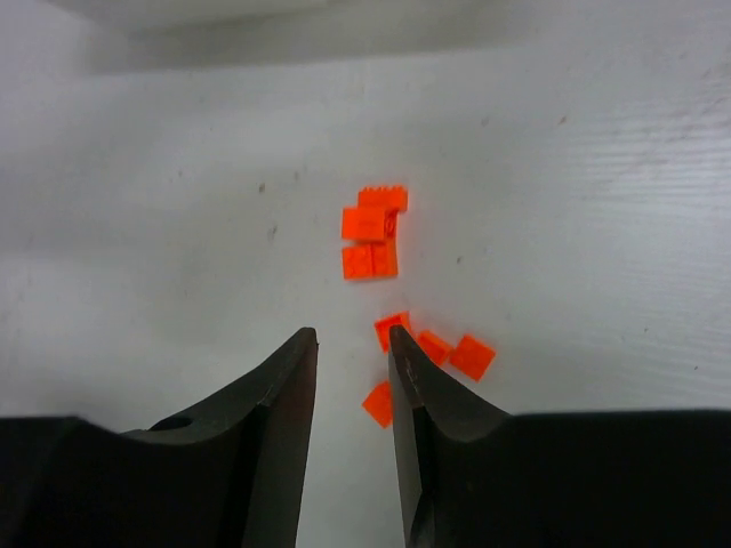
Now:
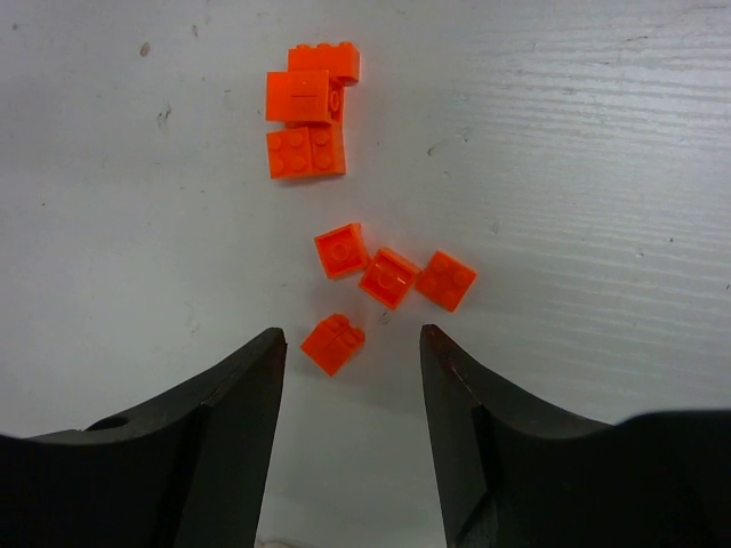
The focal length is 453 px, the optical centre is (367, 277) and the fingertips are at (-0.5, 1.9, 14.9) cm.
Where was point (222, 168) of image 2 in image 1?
[310, 270]
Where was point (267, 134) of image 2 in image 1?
[342, 248]
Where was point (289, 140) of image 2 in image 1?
[356, 254]
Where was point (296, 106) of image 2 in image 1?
[362, 230]
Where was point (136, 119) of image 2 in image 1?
[252, 235]
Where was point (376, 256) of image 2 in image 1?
[418, 337]
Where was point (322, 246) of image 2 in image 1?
[380, 328]
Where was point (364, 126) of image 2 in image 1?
[412, 241]
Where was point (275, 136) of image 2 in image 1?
[347, 250]
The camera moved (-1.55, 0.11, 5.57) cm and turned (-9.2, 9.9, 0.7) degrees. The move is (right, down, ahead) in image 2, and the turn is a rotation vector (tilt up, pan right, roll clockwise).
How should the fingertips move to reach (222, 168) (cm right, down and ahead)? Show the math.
In image 1: (310, 270)
Lens distortion: small
With the camera's turn undone = (310, 270) rotated by (9.2, -9.9, -0.7) degrees = (226, 196)
Disparity in y = 196 − 168 = 28 px
Pixels from centre = 196 − 277 = -81 px
Depth = (focal length × move down − pixels from centre × move ahead) / disparity = (453 × 0.11 − (-81) × 5.57) / 28 = (49.83 − (-451.17)) / 28 = 501 / 28 = 17.9 cm
Right of the camera = (x − centre x) × depth / focal length = (222 − 367) × 17.9 / 453 = -5.7 cm
Down from the camera = (y − centre y) × depth / focal length = (168 − 277) × 17.9 / 453 = -4.3 cm
From the fingertips = (right, down, depth) − fingertips = (-5.7, -4.3, 17.9) − (-0.5, 1.9, 14.9) = (-5.2, -6.2, 3.0) cm
Between the fingers? no
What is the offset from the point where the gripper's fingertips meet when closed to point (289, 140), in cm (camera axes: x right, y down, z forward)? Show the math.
In image 1: (356, 254)
Lens distortion: small
With the camera's turn undone = (356, 254) rotated by (9.2, -9.9, -0.7) degrees = (275, 179)
Disparity in y = 179 − 140 = 39 px
Pixels from centre = 179 − 277 = -98 px
Depth = (focal length × move down − pixels from centre × move ahead) / disparity = (453 × 0.11 − (-98) × 5.57) / 39 = (49.83 − (-545.86)) / 39 = 595.69 / 39 = 15.3 cm
Right of the camera = (x − centre x) × depth / focal length = (289 − 367) × 15.3 / 453 = -2.6 cm
Down from the camera = (y − centre y) × depth / focal length = (140 − 277) × 15.3 / 453 = -4.6 cm
From the fingertips = (right, down, depth) − fingertips = (-2.6, -4.6, 15.3) − (-0.5, 1.9, 14.9) = (-2.1, -6.5, 0.4) cm
Between the fingers? no
